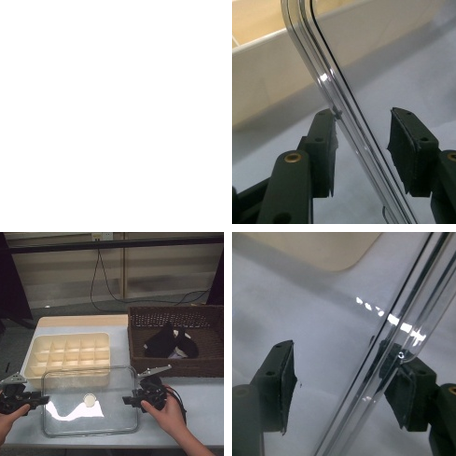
Q: So how far away from us is pixel x=381, y=414 in this picture? No need to be exact.
A: 13 cm
Q: What's the z-distance of the lid at x=308, y=302 from the camera? No need to be exact.
A: 18 cm
Q: Camera-to-pixel x=330, y=281 range? No need to be exact.
A: 18 cm
Q: distance the lid at x=308, y=302 and pixel x=406, y=416
No need to be exact.
A: 13 cm
